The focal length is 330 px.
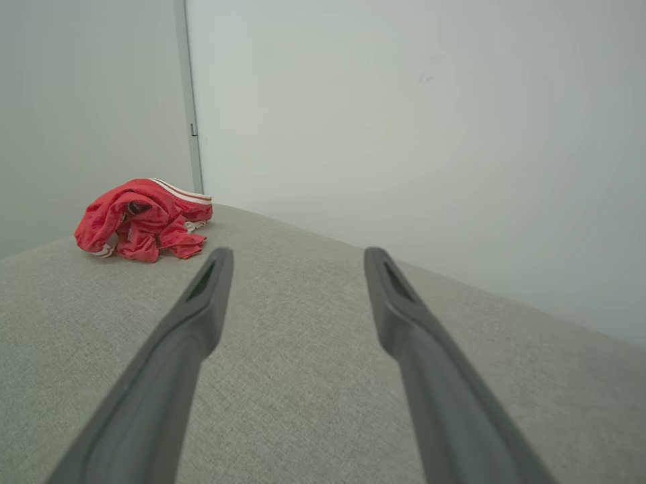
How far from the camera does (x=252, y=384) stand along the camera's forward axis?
25.7 centimetres

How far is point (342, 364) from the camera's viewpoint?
0.933 ft

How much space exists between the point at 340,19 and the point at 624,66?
17.53 inches

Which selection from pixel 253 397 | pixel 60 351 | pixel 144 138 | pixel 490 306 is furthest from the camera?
pixel 144 138

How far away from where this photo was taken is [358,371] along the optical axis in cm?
27.8

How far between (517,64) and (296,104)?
1.372 ft

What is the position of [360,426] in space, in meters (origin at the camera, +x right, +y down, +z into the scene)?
(0.026, 0.131, 0.235)

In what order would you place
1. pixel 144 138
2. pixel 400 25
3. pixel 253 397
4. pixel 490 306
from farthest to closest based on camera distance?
1. pixel 144 138
2. pixel 400 25
3. pixel 490 306
4. pixel 253 397

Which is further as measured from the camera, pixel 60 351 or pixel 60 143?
pixel 60 143

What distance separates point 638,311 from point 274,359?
1.777 ft

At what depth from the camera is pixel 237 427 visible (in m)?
0.226

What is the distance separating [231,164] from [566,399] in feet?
2.786

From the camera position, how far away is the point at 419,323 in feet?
0.254

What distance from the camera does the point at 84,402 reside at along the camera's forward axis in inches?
9.19

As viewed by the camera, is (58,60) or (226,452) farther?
(58,60)

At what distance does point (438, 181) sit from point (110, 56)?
2.517ft

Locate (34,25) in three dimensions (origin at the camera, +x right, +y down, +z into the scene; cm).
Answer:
(-56.4, -42.6, 56.5)

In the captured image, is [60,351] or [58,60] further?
[58,60]

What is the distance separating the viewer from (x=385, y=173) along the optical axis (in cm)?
65.3

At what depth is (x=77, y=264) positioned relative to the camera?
0.399 meters

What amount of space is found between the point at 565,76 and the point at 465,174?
7.22 inches

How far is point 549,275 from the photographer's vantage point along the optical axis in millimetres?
547

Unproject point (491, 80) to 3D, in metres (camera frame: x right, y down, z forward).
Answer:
(0.256, -0.247, 0.514)
